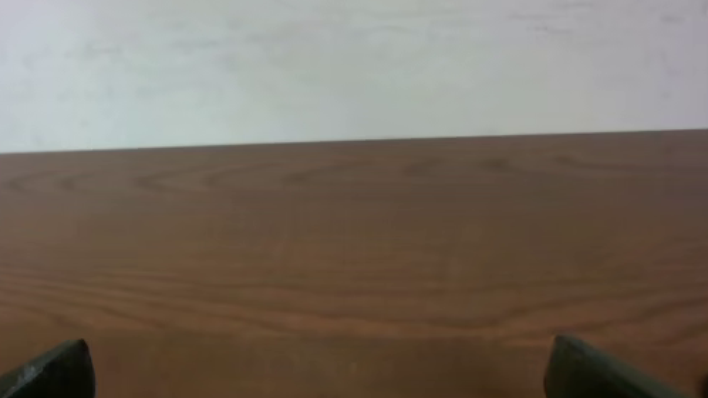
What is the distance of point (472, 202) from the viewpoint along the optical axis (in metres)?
0.461

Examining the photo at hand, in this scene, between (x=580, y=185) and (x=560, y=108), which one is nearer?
(x=580, y=185)

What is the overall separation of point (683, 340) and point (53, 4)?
2.431ft

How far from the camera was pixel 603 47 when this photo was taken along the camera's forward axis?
21.35 inches

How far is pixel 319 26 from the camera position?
55.6 centimetres

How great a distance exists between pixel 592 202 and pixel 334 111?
0.316 m

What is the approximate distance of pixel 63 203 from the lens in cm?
50.5

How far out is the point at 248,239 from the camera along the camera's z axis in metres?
0.426

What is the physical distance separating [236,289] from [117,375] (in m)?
0.106

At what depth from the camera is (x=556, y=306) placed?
13.22 inches

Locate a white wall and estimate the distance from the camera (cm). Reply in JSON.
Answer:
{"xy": [320, 39], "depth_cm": 56.4}

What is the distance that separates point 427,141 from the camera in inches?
23.44

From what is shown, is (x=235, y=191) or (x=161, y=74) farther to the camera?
(x=161, y=74)

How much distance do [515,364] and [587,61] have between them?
1.319 feet

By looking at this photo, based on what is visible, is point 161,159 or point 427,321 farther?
point 161,159

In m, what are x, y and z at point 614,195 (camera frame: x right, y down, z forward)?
(0.248, -0.003, 0.461)

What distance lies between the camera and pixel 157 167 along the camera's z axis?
1.902ft

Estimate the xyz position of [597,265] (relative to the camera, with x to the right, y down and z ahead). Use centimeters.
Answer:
(18.8, 5.2, 37.2)
